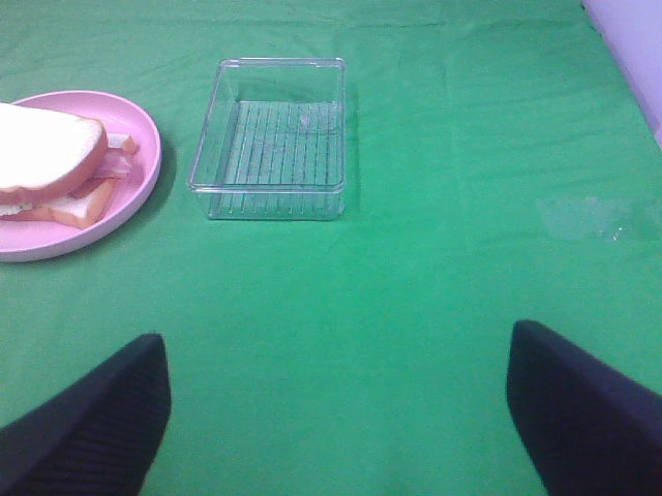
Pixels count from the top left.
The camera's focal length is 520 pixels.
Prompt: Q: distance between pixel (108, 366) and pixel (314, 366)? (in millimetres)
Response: Somewhere around 287 mm.

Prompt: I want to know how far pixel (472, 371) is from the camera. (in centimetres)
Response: Maybe 37.1 cm.

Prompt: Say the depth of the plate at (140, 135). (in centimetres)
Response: The depth is 51.9 cm.

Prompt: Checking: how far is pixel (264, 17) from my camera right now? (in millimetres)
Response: Around 675 mm.

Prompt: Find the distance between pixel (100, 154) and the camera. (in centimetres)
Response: The depth is 46.0 cm.

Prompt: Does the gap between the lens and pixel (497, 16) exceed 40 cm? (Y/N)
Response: Y.

